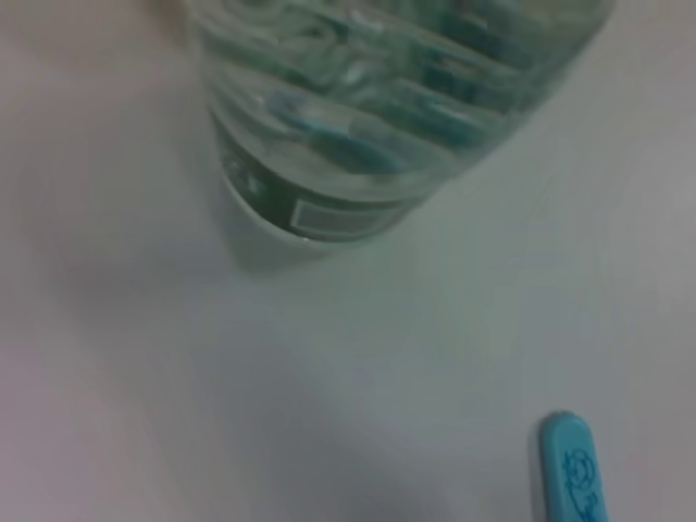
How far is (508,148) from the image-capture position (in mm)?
204

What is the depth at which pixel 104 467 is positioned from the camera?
0.578 feet

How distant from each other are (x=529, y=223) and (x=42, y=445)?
0.150 metres

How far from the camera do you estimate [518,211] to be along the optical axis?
0.202m

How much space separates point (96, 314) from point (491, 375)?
113 millimetres

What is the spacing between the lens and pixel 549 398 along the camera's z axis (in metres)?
0.194

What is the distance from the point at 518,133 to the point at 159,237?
4.40 inches

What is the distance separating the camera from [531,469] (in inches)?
7.43

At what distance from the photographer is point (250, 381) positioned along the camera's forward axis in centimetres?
18.5

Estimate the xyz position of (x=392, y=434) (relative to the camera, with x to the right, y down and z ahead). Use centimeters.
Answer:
(1.5, 4.8, 18.7)

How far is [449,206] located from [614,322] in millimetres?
61

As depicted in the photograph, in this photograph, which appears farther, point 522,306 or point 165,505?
point 522,306

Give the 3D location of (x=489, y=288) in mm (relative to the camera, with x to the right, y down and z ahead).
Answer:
(45, 8, 197)

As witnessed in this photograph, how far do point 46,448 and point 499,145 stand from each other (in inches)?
5.96

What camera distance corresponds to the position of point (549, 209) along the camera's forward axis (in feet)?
0.666

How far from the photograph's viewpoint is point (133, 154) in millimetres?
189

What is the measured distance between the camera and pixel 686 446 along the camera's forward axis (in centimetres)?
19.6

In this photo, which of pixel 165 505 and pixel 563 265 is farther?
pixel 563 265

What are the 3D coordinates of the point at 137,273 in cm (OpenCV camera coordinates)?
(-5.6, 0.3, 18.5)

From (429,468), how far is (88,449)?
3.62 inches
